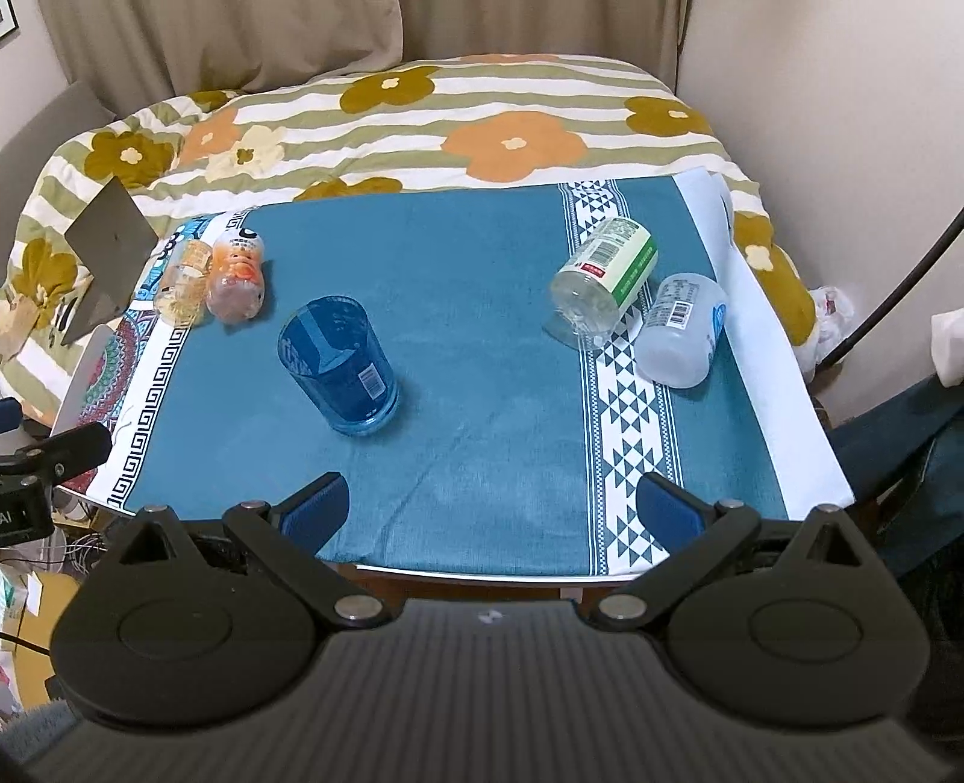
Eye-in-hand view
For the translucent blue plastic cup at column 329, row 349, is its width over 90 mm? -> no
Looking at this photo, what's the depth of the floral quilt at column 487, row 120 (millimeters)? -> 879 mm
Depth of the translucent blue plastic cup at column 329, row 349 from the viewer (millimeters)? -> 312 mm
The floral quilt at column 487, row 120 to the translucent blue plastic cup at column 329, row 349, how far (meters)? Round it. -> 0.79 m
